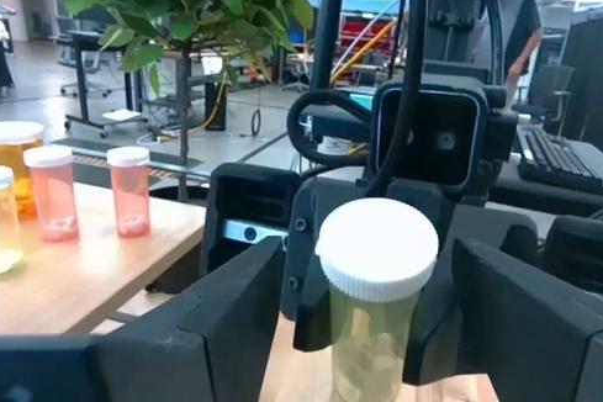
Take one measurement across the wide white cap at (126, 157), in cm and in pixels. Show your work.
Actual size ≈ 2.8 cm
Edge pixels: (106, 157), (149, 157)
Apparent size = 149 - 106 = 43 px
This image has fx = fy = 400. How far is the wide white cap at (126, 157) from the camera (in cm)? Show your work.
Depth = focal length · actual size / apparent size = 400 · 2.8 / 43 = 26.0 cm
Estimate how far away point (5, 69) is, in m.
4.637
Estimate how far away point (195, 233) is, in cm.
31.3
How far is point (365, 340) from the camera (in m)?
0.091
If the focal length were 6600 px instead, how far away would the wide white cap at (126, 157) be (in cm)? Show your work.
Depth = focal length · actual size / apparent size = 6600 · 2.8 / 43 = 429.8 cm
